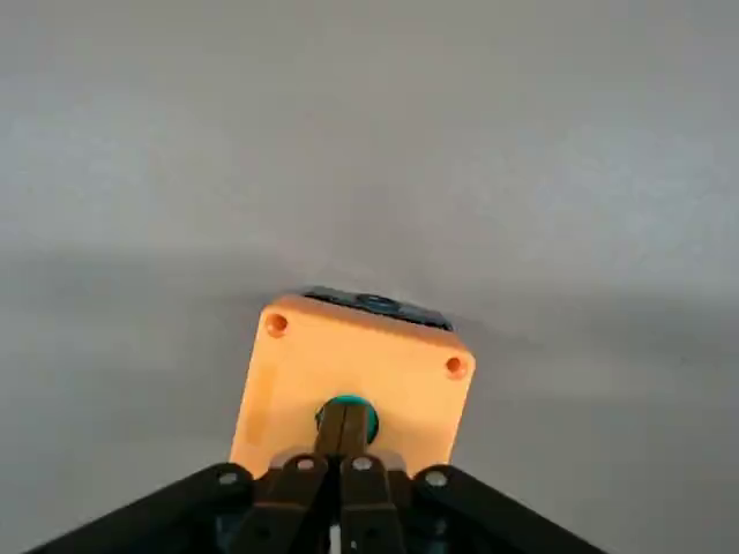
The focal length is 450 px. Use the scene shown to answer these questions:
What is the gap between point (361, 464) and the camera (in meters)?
0.109

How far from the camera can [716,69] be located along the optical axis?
217 millimetres

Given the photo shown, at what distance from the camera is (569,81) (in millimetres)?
218

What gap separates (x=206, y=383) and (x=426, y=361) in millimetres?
131

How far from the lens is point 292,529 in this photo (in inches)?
3.24

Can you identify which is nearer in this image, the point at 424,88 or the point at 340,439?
the point at 340,439

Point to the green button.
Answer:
(371, 418)

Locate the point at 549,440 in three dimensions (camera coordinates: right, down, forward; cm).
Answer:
(9.4, 8.3, 23.5)

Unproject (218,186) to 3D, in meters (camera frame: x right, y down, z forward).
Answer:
(-0.076, -0.048, 0.222)

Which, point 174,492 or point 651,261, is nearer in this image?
point 174,492

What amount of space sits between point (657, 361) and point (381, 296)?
0.148m

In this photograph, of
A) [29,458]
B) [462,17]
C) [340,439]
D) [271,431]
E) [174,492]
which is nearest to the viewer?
[174,492]

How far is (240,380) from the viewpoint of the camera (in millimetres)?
231

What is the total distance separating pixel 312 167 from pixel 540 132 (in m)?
0.114

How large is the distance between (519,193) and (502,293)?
51 millimetres

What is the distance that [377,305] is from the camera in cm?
21.4

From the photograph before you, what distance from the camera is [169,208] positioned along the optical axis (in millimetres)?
223

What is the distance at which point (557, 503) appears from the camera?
0.238 m
